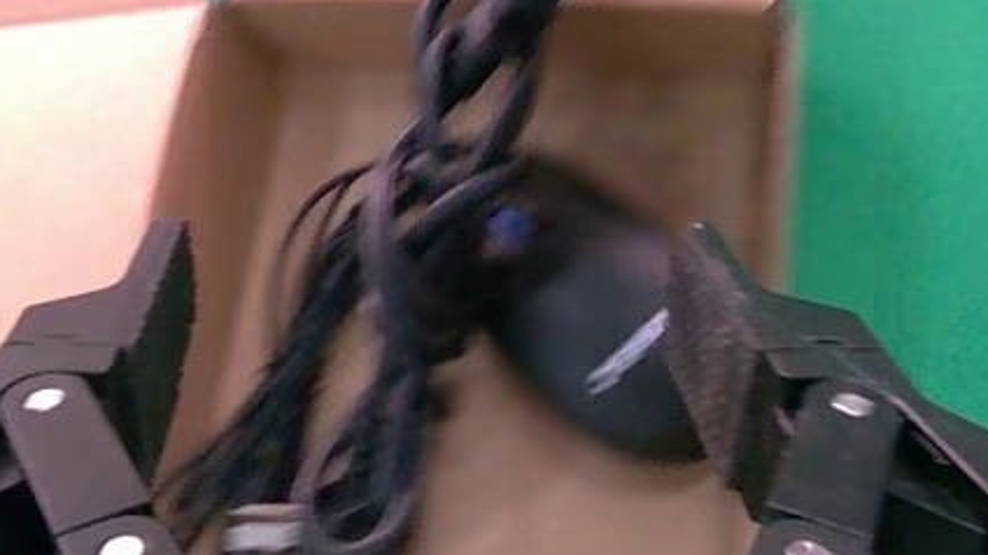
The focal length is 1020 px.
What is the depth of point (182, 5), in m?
0.360
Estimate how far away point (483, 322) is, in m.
0.302
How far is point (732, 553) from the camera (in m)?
0.274
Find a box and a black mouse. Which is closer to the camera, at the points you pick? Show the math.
Box: pixel (3, 113), depth ≈ 38.9 cm
Black mouse: pixel (572, 315), depth ≈ 28.4 cm
Depths: 28.4 < 38.9
Closer to the camera: black mouse
